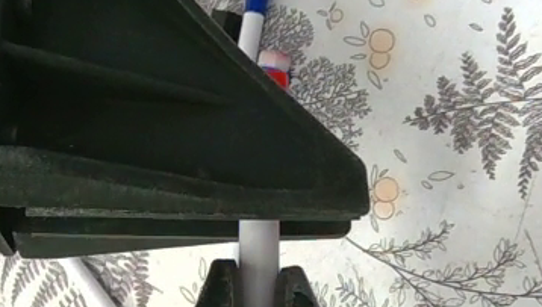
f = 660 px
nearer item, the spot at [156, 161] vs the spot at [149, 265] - The spot at [156, 161]
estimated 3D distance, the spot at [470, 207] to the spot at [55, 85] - 6 in
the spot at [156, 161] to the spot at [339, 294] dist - 6 in
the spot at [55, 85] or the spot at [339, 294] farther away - The spot at [339, 294]
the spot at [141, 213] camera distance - 5 in
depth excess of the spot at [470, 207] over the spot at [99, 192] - 4 in
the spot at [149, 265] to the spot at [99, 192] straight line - 8 in
